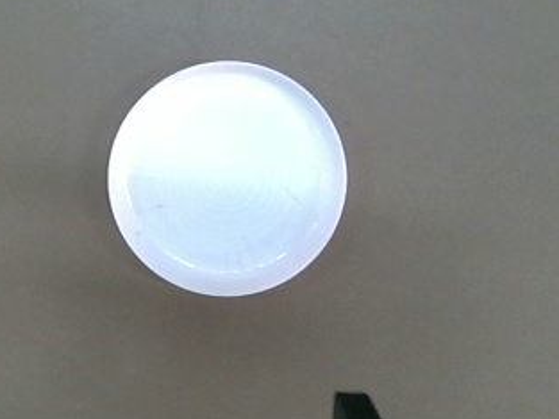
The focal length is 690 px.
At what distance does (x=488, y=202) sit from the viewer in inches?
22.75

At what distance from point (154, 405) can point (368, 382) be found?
17.9 cm

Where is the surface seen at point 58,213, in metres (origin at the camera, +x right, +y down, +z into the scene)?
(-0.179, 0.003, 0.543)

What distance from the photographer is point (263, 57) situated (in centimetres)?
53.7

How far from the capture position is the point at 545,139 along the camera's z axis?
57.3cm

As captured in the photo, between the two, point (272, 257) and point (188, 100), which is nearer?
point (188, 100)

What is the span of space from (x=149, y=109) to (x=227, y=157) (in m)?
0.07

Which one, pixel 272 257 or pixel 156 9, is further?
pixel 272 257

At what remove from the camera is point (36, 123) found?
20.79 inches

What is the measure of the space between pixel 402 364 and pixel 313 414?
85 millimetres

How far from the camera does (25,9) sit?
1.674 ft

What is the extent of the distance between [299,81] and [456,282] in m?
0.21

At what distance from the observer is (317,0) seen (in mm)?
533

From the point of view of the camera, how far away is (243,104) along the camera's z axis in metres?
0.53

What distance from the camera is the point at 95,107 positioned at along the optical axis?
20.89 inches

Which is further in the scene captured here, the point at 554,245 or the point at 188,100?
the point at 554,245

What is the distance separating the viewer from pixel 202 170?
54.3 cm

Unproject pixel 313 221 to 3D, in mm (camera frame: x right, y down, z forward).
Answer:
(25, 9, 556)

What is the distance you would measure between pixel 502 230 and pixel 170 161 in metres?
0.27

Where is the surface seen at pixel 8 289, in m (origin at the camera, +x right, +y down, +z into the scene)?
(-0.223, 0.067, 0.551)

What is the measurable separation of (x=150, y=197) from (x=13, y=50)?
0.16 metres
